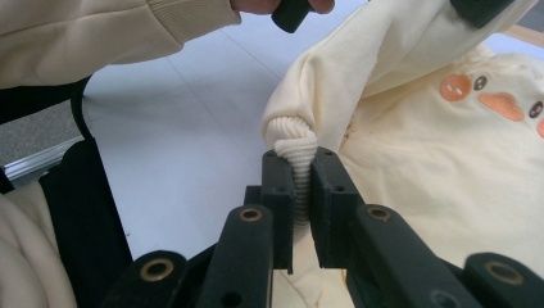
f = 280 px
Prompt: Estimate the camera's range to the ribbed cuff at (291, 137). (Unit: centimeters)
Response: about 10.3 cm

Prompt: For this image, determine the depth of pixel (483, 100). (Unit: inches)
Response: about 9.9 in

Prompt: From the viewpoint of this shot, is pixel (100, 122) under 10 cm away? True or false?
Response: false

